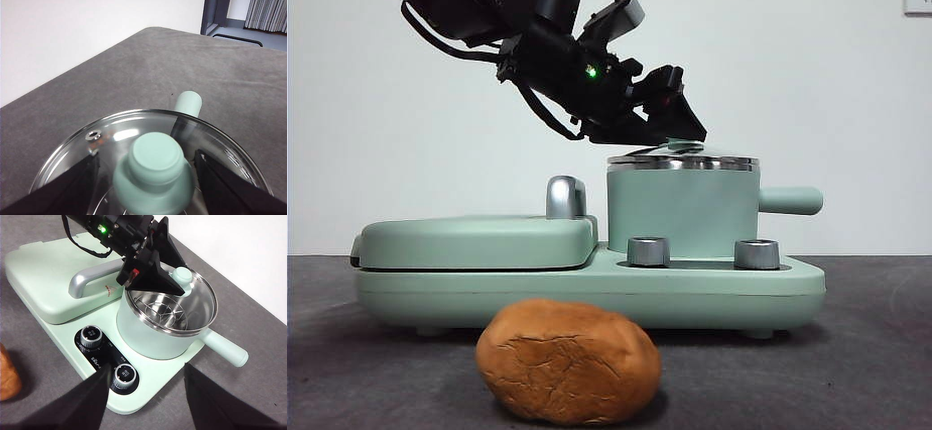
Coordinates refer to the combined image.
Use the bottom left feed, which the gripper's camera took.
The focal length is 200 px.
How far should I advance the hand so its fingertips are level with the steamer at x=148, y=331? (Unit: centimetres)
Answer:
Estimated 17.0 cm.
